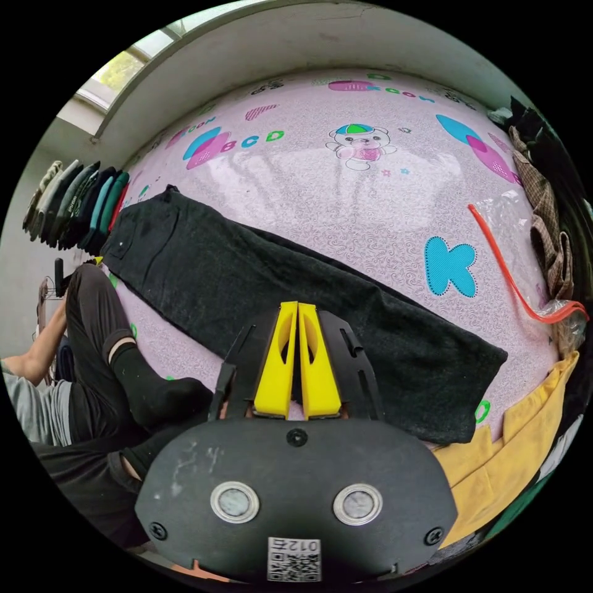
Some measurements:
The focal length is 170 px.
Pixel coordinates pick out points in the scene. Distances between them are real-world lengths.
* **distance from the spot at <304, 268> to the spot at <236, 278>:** 0.116 m.
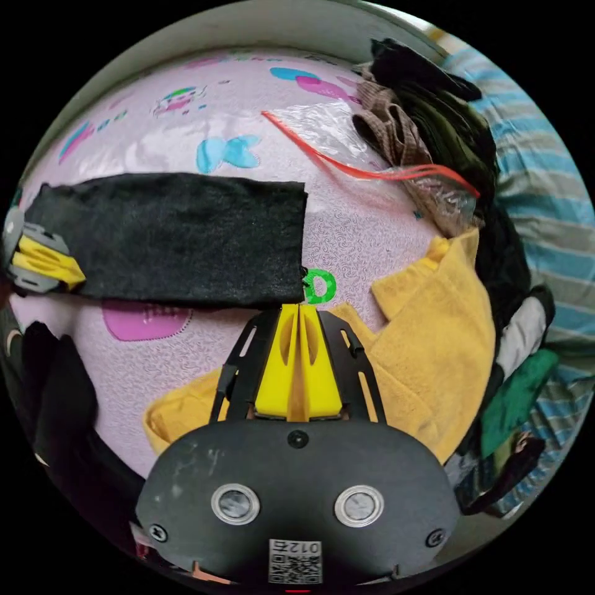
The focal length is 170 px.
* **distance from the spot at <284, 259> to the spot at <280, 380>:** 0.156 m.
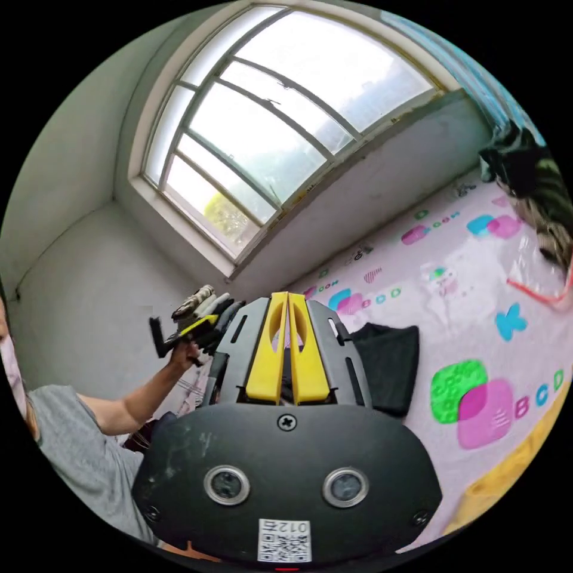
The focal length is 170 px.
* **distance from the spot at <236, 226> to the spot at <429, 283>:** 1.717 m.
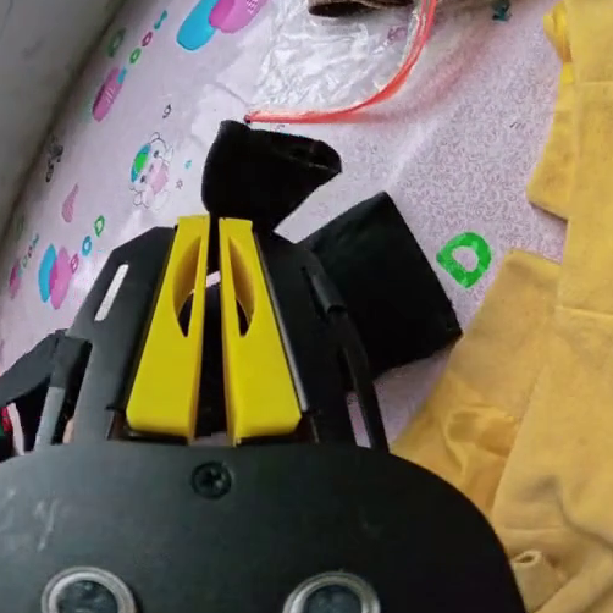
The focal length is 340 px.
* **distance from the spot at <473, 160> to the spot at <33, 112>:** 1.280 m.
